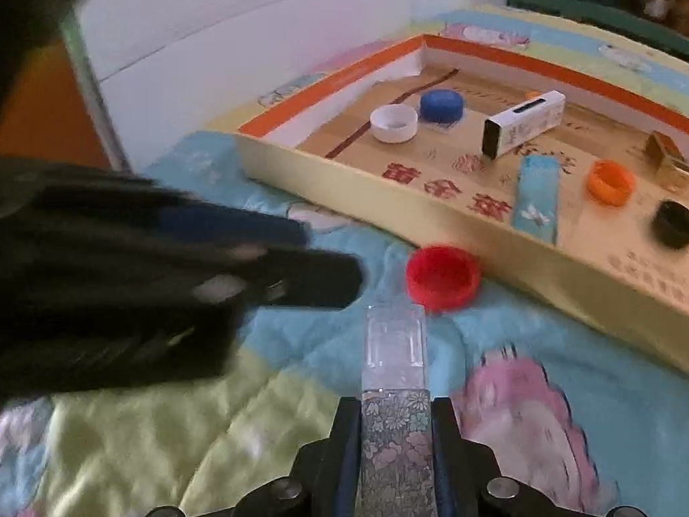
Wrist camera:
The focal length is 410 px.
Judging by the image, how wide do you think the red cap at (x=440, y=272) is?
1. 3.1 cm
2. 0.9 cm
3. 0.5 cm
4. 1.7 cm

1. 3.1 cm

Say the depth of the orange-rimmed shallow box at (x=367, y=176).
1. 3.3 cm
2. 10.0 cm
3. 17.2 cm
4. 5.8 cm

3. 17.2 cm

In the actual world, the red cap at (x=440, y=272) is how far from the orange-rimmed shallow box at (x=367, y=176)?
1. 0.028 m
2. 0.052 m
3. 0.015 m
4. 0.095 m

2. 0.052 m

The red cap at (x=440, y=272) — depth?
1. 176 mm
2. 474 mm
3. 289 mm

1. 176 mm

